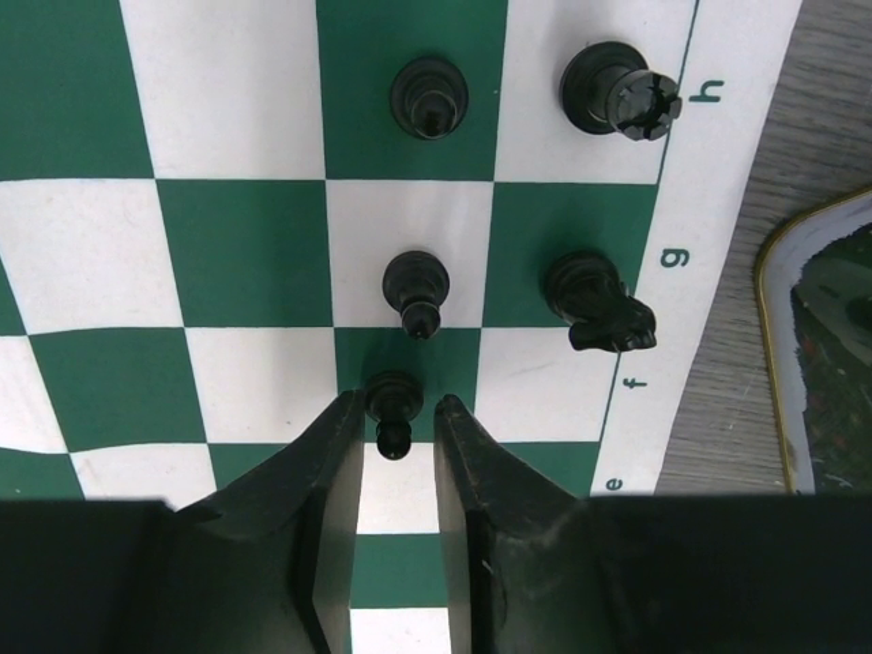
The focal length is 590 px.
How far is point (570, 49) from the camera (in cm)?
11.7
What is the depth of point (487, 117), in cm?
12.3
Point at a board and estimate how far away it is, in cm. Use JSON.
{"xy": [139, 187], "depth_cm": 12.8}
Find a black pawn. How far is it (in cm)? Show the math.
Location: (416, 279)
Edges: (383, 294), (447, 294)
Size in the image = 447 - 383 = 64 px
Real size: about 1.5 cm
Depth = focal length * real size / size in the image = 590 * 1.5 / 64 = 13.8 cm
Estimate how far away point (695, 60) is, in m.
0.119
